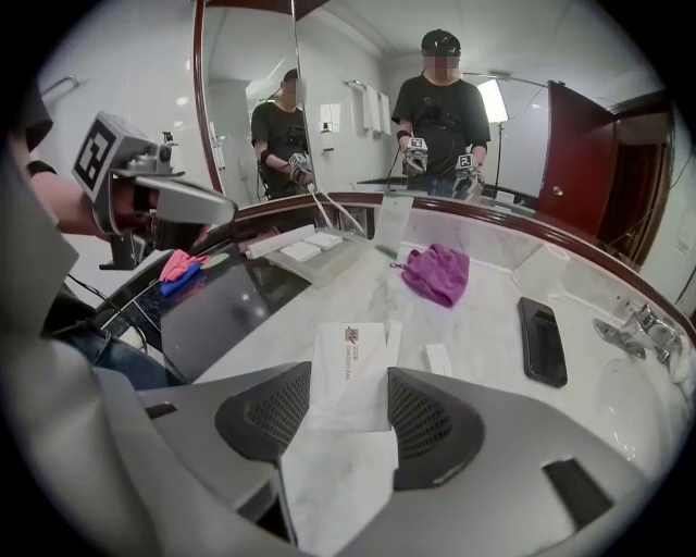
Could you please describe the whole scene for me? A pale marble-look counter sits before a large mirror, holding a purple cloth, a black phone, a tray of white items and a metal faucet. Gripper jaws reach in from the bottom around a white packet with printing on it. The mirror reflects a person in a black T-shirt and cap, with a bright lamp and a reddish-brown door behind.
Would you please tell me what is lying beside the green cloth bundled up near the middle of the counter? The cloth bundled up near the middle of the counter is purple, not green.
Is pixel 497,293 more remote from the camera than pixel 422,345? yep
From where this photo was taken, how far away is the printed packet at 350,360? 10.8 centimetres
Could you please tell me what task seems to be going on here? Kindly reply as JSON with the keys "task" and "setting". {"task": "picking up or placing a white packet with a gripper while tidying a counter", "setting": "bathroom"}
